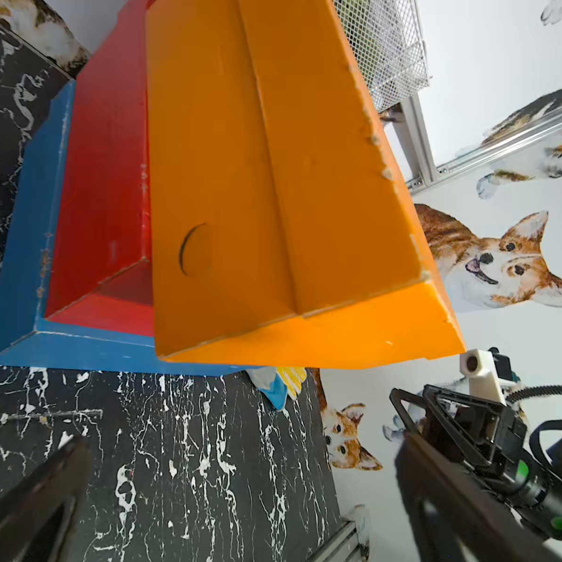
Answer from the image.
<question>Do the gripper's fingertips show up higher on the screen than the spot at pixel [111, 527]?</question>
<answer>yes</answer>
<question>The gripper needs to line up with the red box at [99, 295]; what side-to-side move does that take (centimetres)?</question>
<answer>9.3 cm to the left</answer>
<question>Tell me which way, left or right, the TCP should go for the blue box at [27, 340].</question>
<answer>left</answer>
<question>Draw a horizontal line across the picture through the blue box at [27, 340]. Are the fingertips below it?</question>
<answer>yes</answer>
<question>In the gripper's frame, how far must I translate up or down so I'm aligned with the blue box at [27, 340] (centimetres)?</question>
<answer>5.9 cm down</answer>
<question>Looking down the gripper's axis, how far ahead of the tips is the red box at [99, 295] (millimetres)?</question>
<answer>107 mm</answer>
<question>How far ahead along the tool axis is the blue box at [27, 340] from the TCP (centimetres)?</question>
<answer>12.7 cm</answer>
